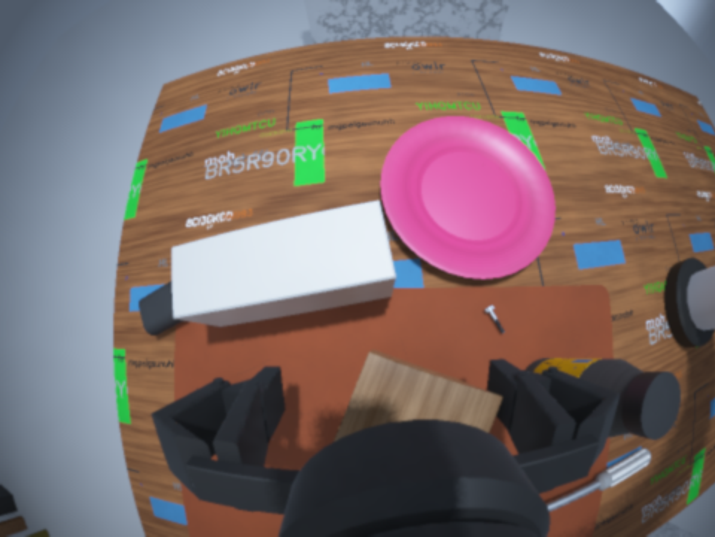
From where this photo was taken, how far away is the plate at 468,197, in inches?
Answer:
Maybe 8.9 in.
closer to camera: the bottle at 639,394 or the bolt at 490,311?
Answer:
The bottle, by the look of it.
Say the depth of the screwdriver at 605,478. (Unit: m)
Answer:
The screwdriver at 605,478 sits about 0.151 m away.
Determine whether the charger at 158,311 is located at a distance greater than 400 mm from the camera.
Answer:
no
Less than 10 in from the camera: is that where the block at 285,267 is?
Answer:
yes
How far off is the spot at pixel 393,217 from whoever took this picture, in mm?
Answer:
Estimated at 215 mm.
